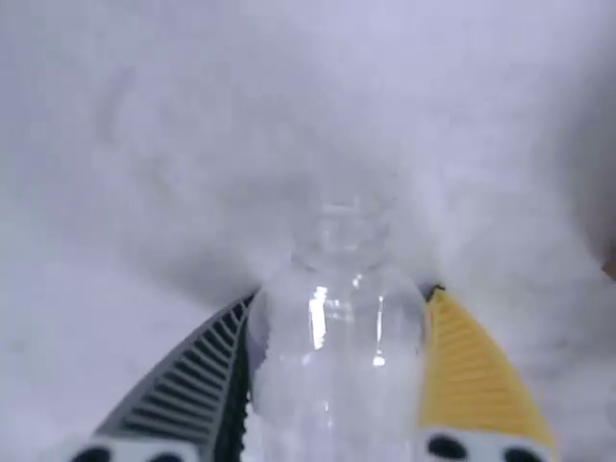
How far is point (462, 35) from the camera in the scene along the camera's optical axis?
0.324ft

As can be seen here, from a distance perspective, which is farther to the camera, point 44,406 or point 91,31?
point 44,406

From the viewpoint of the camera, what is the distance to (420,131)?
10.8 cm

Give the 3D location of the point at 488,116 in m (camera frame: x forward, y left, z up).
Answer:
(0.107, -0.044, 0.028)

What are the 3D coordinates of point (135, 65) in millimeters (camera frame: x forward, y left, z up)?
(99, 40, 38)

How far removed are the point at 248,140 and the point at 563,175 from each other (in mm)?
81

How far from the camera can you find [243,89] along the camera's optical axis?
0.335 ft

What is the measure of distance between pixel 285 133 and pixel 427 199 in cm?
4.1

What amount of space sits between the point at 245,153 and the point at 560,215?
8.5 centimetres

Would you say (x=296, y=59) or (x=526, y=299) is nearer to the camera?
(x=296, y=59)

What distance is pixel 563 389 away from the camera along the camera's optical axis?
0.143 m

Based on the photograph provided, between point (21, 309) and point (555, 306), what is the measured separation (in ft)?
0.508

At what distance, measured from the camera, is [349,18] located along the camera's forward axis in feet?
0.317

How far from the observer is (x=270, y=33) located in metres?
0.097

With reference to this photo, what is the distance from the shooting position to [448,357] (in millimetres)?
97

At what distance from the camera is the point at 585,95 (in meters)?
0.105
